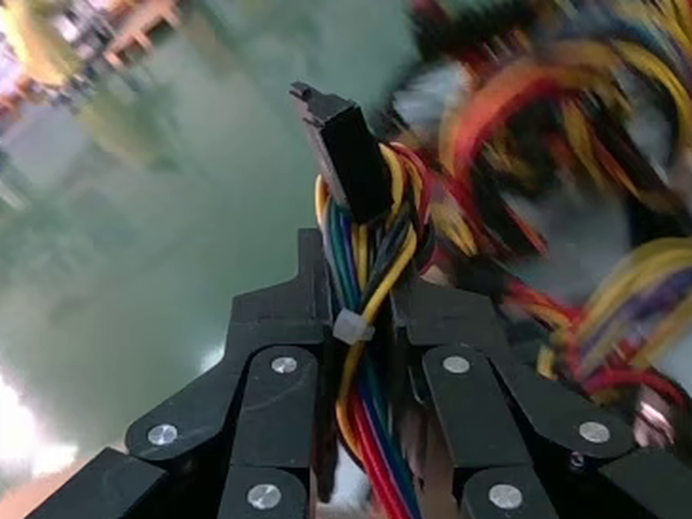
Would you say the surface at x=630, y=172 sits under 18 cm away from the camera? No
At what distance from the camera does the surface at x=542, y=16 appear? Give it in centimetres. Around 33.8 cm
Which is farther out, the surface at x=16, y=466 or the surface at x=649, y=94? The surface at x=16, y=466
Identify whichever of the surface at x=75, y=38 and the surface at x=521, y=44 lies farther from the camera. The surface at x=75, y=38
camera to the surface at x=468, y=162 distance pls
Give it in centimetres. Around 32.8 cm
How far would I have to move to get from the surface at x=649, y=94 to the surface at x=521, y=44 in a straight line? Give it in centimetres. Around 5.0 cm
